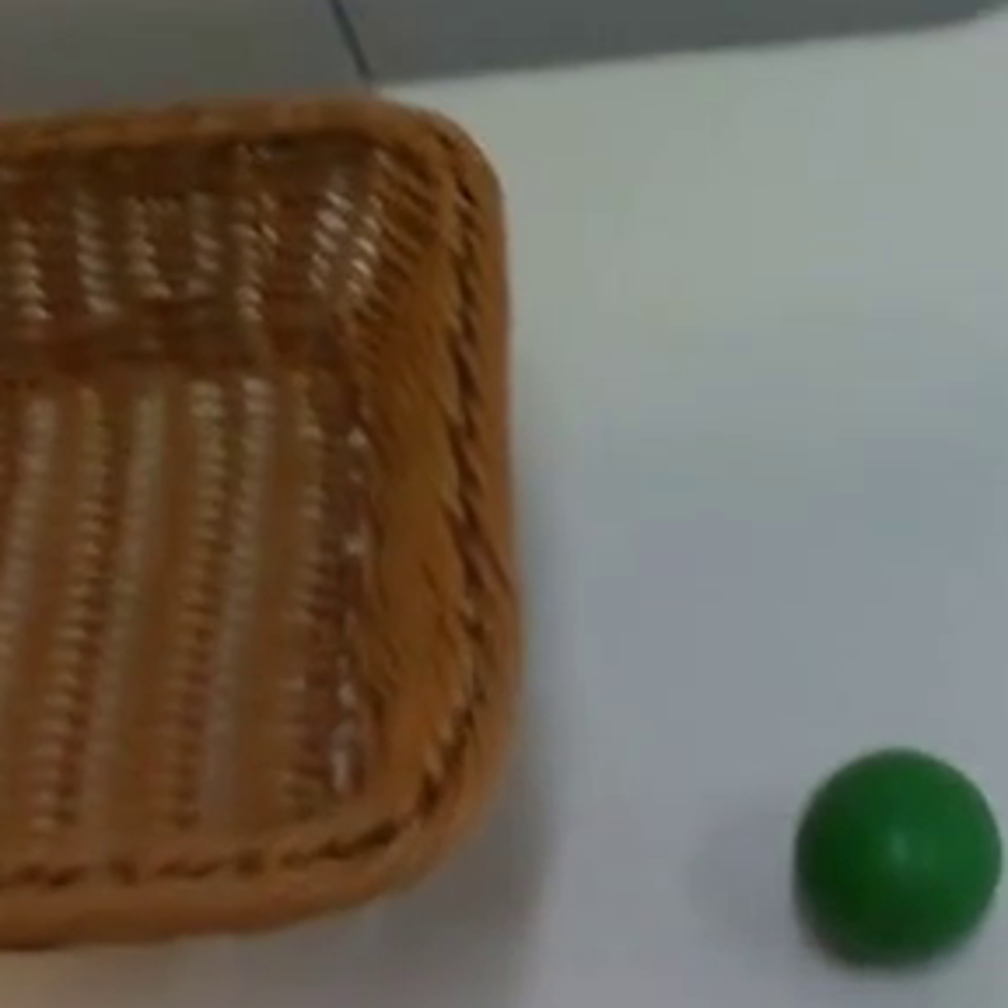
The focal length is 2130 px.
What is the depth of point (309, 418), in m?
0.584
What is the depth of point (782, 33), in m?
0.771
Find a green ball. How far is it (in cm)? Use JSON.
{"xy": [901, 855], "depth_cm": 43.4}
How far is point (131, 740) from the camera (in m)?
0.520
